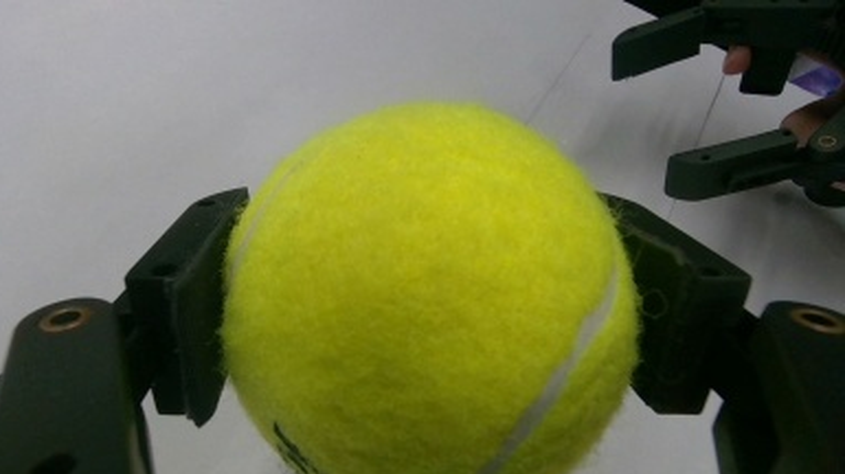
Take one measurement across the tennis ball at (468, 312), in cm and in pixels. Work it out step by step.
True span ≈ 5.2 cm
Edge pixels: (224, 312), (635, 312)
Span in pixels = 635 - 224 = 411 px
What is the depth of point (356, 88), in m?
0.264
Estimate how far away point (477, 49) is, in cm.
30.1
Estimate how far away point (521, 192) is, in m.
0.054
